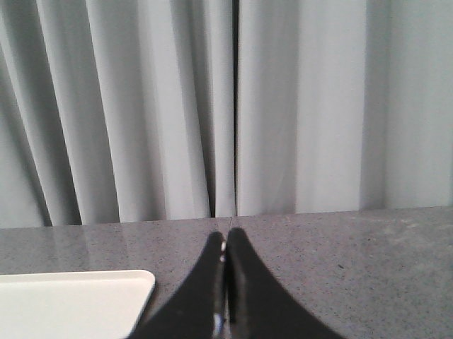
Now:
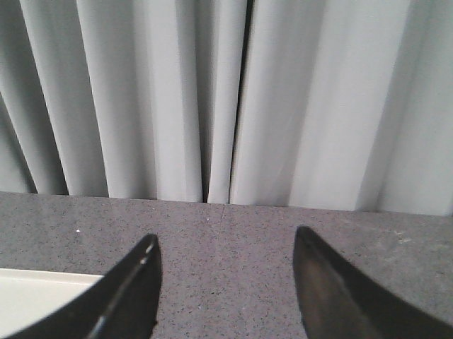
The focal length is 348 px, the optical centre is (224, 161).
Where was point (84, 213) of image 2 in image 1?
[96, 234]
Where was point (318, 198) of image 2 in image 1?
[322, 203]
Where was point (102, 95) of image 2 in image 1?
[114, 118]
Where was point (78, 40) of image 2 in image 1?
[94, 75]
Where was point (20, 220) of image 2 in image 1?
[34, 244]
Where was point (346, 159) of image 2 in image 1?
[342, 158]
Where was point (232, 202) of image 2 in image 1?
[239, 214]
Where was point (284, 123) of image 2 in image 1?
[279, 130]
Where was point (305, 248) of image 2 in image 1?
on the gripper
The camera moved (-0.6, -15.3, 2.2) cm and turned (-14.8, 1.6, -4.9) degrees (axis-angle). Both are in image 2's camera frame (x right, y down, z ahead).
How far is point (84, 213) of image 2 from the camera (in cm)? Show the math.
In image 1: (96, 234)
Lens distortion: small
Without the rotation = (96, 234) rotated by (14.8, -1.6, 4.9) degrees = (85, 132)
Shift in y = 132 - 213 = -81 px
Pixels from centre = 132 - 161 = -29 px
Depth = (focal length * move down - pixels from centre * move ahead) / shift = (348 * (-15.3) - (-29) * 2.2) / (-81) = (-5324.4 - (-63.8)) / (-81) = -5260.6 / (-81) = 64.9 cm
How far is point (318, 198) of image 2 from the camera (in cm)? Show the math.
In image 1: (322, 203)
Lens distortion: small
Without the rotation = (322, 203) rotated by (14.8, -1.6, 4.9) degrees = (311, 121)
Shift in y = 121 - 198 = -77 px
Pixels from centre = 121 - 161 = -40 px
Depth = (focal length * move down - pixels from centre * move ahead) / shift = (348 * (-15.3) - (-40) * 2.2) / (-77) = (-5324.4 - (-88)) / (-77) = -5236.4 / (-77) = 68.0 cm
